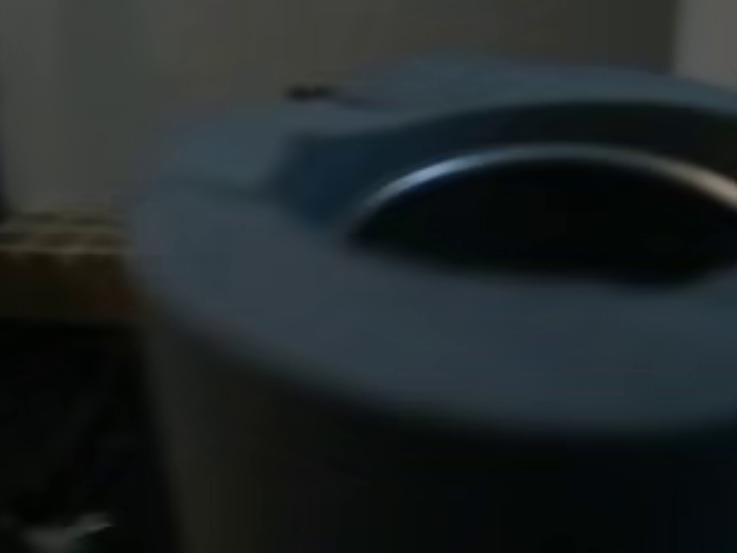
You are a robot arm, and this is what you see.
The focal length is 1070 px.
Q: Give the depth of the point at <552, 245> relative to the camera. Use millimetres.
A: 106 mm
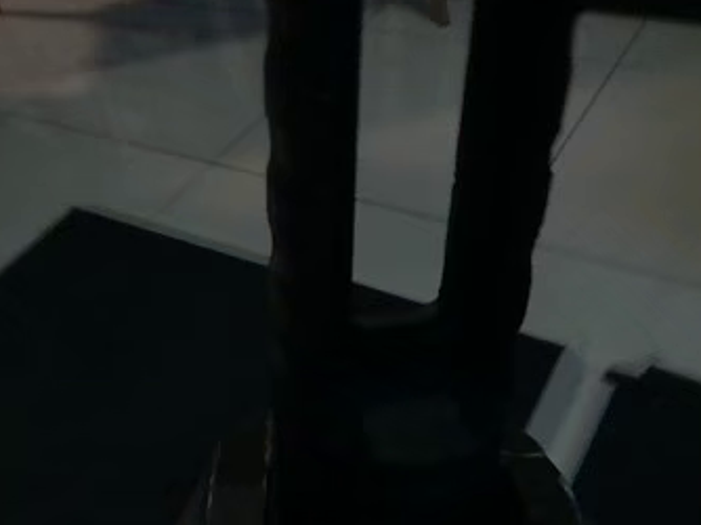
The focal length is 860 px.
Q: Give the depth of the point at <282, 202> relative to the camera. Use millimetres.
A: 71 mm
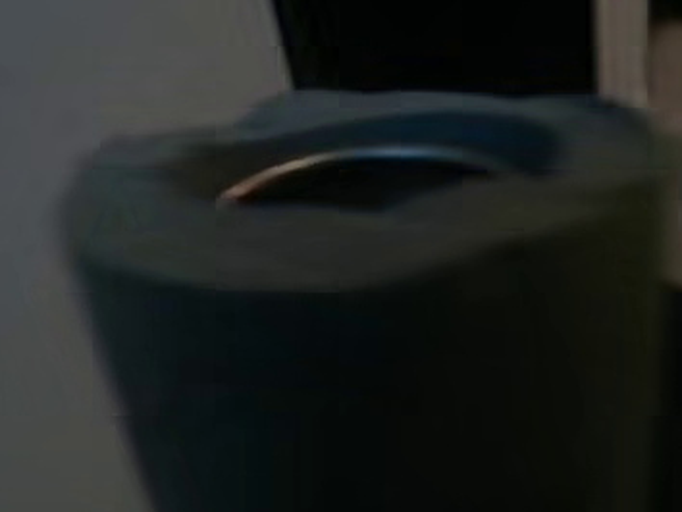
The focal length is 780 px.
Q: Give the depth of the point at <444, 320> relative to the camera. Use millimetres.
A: 64 mm
